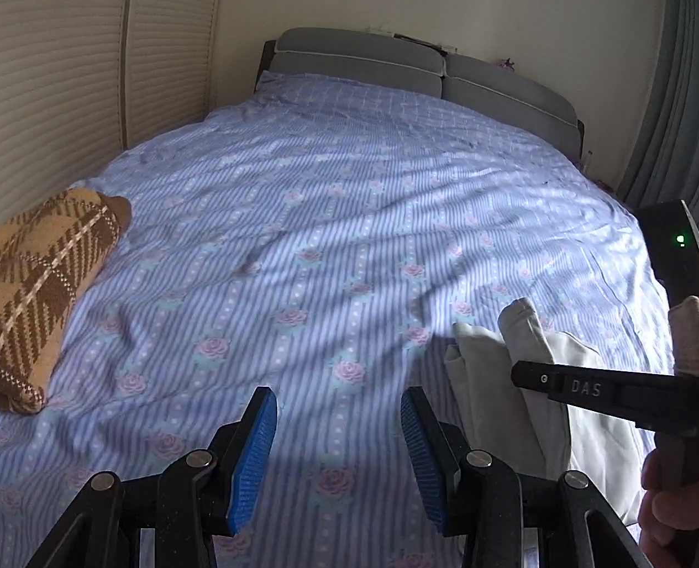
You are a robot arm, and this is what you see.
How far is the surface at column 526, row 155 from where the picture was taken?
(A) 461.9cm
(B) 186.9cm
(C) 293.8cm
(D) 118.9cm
(D)
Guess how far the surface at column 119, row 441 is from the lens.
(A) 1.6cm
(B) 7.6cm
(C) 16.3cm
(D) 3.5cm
(C)
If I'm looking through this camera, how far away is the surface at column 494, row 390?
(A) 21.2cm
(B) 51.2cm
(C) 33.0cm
(A)
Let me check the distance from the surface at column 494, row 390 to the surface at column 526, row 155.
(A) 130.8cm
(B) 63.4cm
(A)
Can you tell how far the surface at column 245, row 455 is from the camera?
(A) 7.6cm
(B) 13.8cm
(A)
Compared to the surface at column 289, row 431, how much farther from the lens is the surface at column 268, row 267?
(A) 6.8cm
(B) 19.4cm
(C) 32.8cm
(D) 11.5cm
(D)
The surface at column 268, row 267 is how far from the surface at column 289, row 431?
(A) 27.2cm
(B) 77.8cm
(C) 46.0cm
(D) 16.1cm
(D)
